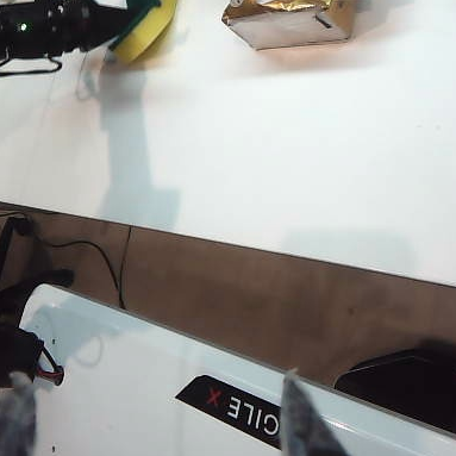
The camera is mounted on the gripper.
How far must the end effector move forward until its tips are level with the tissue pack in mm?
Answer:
357 millimeters
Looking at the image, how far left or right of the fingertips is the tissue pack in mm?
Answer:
Right by 68 millimeters
